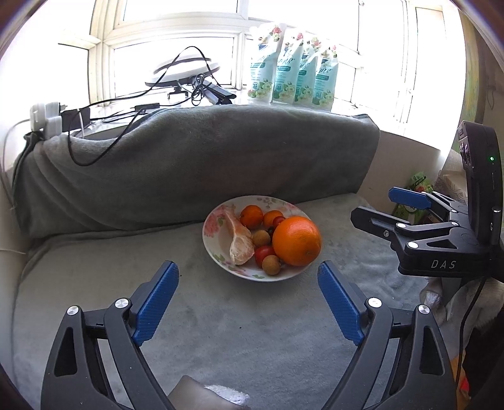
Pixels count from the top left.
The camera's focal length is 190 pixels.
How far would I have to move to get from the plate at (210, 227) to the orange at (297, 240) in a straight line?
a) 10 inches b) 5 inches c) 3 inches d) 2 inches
b

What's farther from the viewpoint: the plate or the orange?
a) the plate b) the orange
a

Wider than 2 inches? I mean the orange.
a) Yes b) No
a

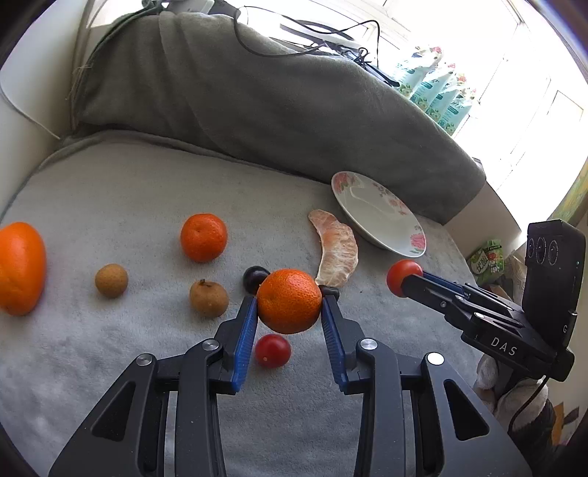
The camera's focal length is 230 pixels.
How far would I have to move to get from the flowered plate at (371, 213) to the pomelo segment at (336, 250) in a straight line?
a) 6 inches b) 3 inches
a

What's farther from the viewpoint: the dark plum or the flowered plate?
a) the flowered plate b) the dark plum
a

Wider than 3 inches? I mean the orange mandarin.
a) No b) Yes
a

